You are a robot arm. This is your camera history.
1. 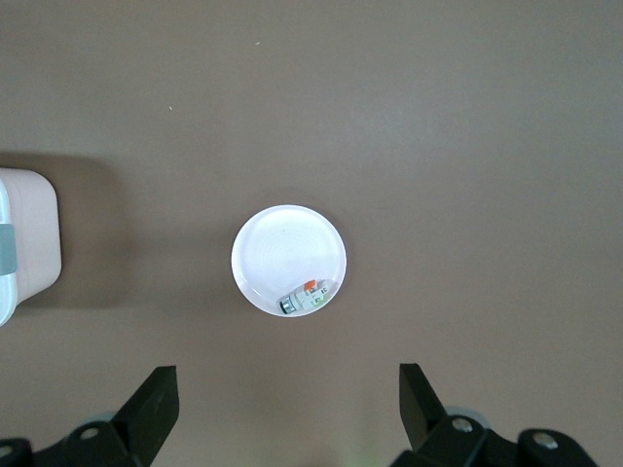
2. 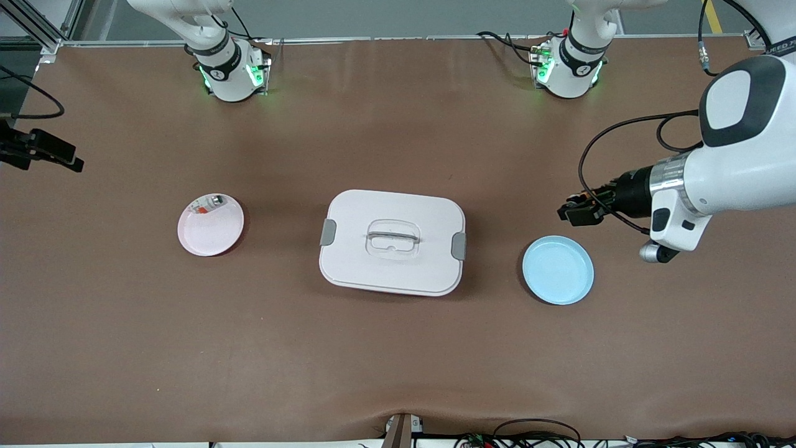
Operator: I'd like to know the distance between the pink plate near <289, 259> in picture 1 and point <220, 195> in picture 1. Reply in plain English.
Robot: About 153 millimeters, straight-line.
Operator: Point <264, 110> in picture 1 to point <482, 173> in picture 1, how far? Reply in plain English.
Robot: Roughly 359 millimeters in a straight line.
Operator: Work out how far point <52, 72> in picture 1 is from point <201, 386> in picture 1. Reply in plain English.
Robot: Roughly 571 millimeters in a straight line.
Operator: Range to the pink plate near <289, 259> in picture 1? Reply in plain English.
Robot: That's 620 millimeters.
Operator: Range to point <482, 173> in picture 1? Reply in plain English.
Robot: It's about 597 millimeters away.
